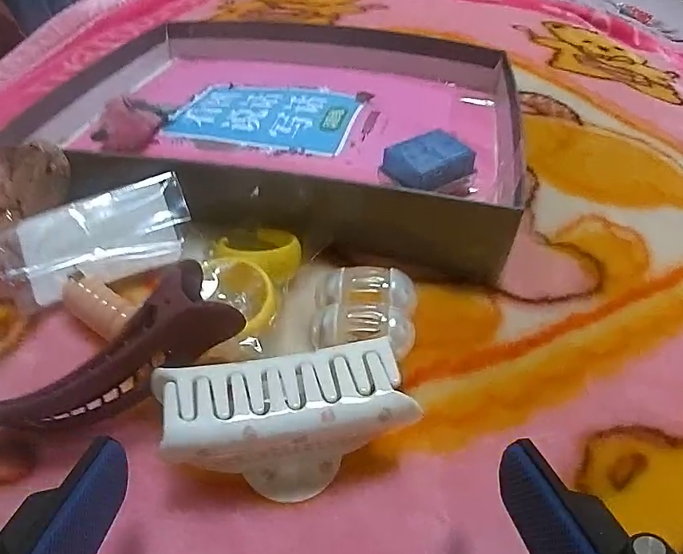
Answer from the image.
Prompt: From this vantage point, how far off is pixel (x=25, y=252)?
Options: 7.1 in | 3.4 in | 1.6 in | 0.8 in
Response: 7.1 in

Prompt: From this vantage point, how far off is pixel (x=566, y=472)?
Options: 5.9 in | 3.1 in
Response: 5.9 in

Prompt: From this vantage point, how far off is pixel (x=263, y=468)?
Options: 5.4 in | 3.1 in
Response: 5.4 in

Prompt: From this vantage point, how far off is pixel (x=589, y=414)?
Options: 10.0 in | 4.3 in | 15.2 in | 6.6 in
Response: 6.6 in

